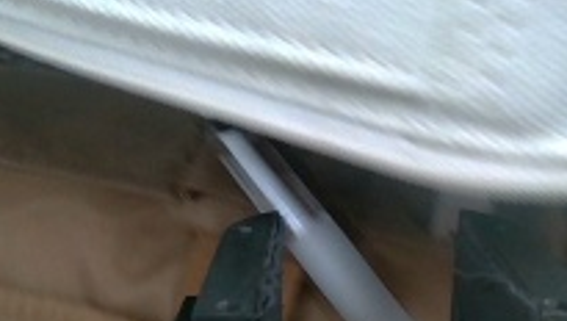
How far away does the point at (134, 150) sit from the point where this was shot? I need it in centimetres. It's 15.5 cm away.
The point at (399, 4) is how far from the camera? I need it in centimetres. About 7.9 cm.
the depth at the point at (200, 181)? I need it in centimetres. That's 14.8 cm.
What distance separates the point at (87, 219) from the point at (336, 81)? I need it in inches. About 3.5 in.
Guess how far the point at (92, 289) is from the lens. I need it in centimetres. It's about 13.9 cm away.
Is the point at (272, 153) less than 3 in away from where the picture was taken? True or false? False.
